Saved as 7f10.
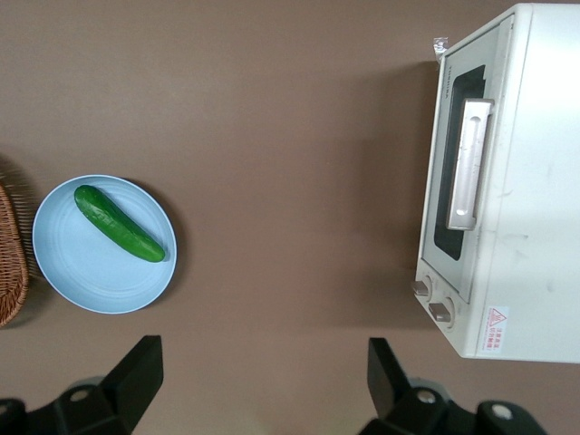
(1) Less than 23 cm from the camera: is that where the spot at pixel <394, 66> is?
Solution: No
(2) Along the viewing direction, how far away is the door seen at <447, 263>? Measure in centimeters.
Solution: 44.2 cm
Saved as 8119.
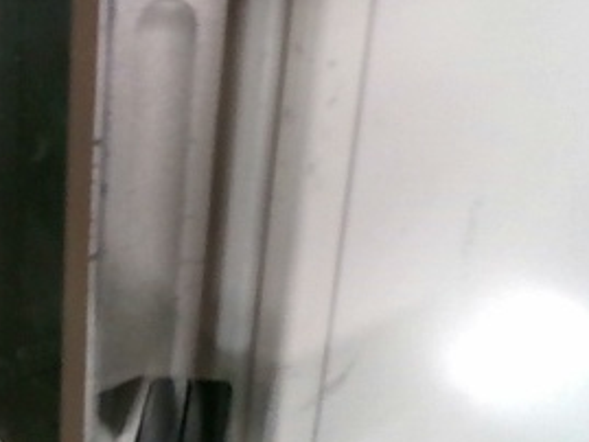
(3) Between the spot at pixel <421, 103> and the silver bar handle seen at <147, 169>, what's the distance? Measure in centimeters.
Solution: 5.3 cm
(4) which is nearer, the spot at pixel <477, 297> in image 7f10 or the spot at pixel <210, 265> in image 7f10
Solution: The spot at pixel <477, 297> in image 7f10
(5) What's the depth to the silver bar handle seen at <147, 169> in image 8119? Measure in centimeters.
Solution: 14.1 cm
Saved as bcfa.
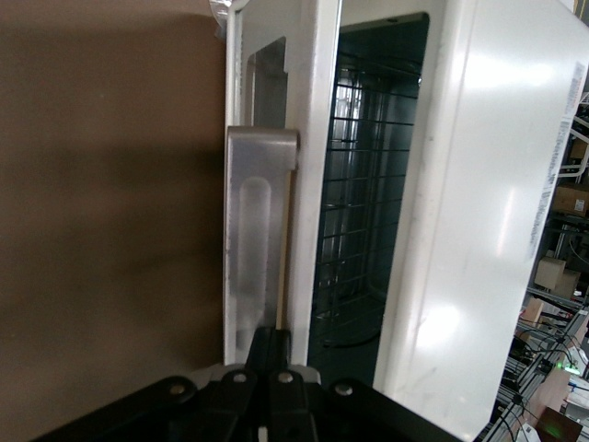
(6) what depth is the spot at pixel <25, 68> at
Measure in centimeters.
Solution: 21.4 cm
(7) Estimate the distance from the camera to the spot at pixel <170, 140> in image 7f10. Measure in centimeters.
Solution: 53.7 cm
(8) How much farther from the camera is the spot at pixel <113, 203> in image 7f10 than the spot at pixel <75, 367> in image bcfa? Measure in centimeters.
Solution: 26.2 cm
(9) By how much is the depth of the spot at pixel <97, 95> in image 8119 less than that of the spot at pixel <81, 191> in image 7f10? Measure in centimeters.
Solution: 38.9 cm
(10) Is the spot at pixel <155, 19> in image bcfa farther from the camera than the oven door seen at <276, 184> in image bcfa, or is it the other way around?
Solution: The spot at pixel <155, 19> in image bcfa
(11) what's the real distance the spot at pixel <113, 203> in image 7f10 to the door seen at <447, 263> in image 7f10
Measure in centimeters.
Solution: 49.1 cm
